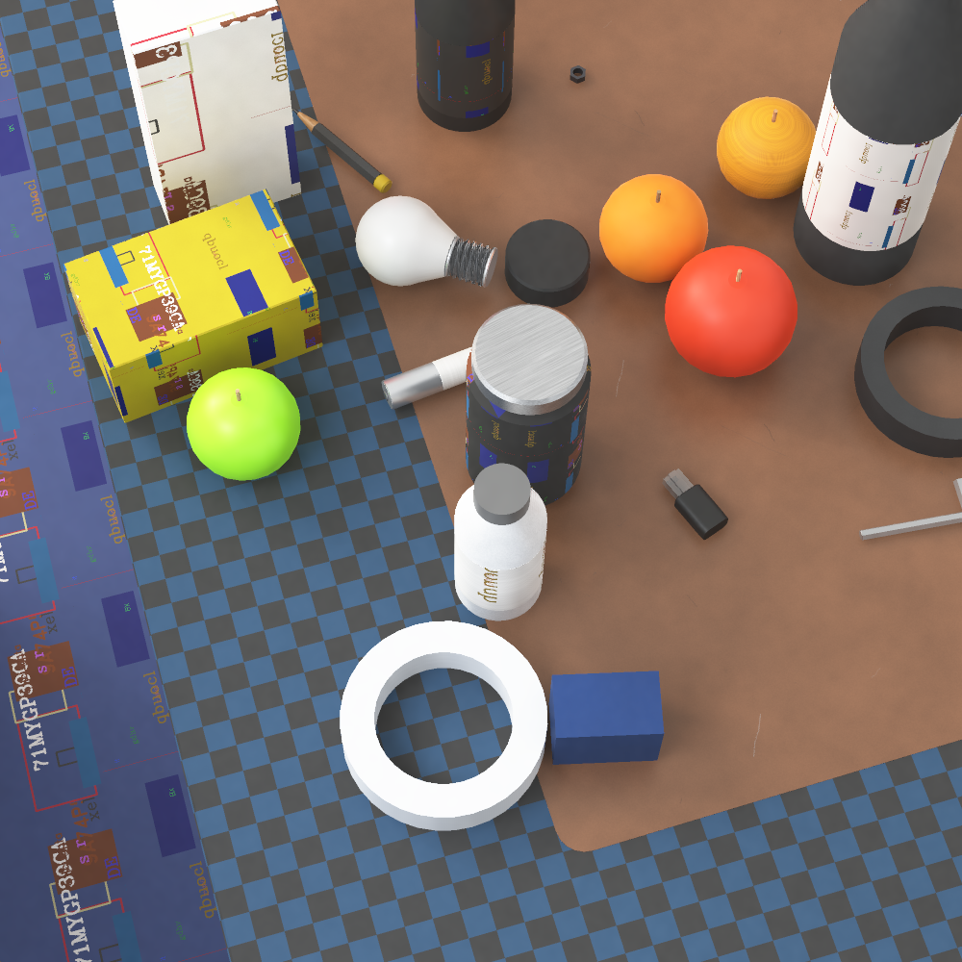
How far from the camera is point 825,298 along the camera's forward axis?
1.344m

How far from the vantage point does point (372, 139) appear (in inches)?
54.81

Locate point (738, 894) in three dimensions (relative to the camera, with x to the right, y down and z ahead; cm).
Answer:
(13.8, 22.2, 118.1)

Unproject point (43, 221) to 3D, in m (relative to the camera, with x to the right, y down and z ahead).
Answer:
(-0.441, -0.261, 2.216)

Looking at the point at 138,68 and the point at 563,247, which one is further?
the point at 563,247

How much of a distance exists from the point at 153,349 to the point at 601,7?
0.403 meters

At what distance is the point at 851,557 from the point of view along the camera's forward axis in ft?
4.162

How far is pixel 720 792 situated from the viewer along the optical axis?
3.956ft

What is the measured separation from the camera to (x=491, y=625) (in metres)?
1.248

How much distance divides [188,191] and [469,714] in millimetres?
363

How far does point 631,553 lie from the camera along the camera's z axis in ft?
4.161

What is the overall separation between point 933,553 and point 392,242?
14.36 inches

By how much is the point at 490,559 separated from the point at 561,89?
37.9 cm

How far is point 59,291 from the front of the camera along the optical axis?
218.1 centimetres

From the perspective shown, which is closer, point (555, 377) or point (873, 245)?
point (555, 377)

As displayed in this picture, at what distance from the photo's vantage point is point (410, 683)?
1.232m

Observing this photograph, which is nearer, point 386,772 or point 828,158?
point 386,772
